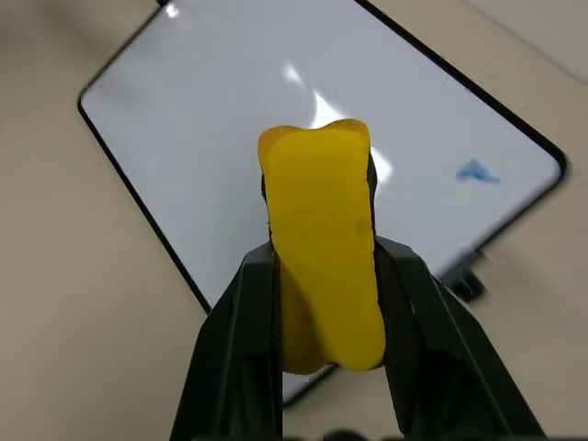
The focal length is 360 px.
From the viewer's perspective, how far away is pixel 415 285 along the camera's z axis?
0.073 m

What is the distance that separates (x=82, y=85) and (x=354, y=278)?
283 millimetres

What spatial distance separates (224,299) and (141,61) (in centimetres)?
24.3

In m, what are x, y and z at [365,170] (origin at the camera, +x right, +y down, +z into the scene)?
(0.019, -0.013, 0.092)

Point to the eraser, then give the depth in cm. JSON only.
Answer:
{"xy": [322, 249], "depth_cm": 8.6}

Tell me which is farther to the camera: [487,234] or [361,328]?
[487,234]

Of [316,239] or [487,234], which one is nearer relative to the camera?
[316,239]

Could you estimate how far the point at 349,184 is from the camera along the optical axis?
90mm

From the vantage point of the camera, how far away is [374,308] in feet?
0.271

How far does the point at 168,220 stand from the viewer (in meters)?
0.238

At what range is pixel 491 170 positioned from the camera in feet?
0.539

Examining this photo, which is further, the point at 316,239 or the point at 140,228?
the point at 140,228

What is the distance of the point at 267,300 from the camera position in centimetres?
7.1

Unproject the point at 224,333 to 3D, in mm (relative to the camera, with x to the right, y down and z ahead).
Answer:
(-12, 21, 67)

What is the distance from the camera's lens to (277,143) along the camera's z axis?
0.310 feet

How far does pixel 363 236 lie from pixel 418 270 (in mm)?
15

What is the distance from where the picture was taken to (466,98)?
17.3 centimetres

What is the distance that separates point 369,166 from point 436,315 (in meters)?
0.044
